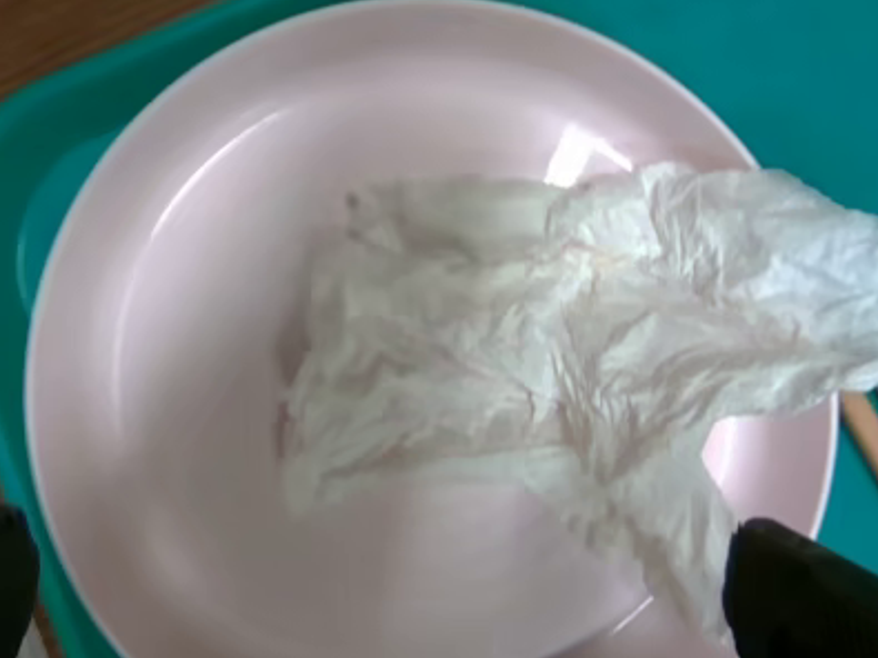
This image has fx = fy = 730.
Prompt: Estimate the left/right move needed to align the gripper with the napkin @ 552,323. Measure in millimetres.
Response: Right 43 mm.

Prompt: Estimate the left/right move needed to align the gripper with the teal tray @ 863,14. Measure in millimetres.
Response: Right 120 mm.

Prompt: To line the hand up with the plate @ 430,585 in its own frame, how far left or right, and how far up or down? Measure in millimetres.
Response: Right 13 mm and down 80 mm.

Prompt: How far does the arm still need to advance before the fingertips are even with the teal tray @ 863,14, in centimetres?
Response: 12.0 cm.

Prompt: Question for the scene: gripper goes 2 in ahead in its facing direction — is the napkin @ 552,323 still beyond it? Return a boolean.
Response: True

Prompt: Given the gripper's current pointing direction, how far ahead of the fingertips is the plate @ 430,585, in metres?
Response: 0.065 m.

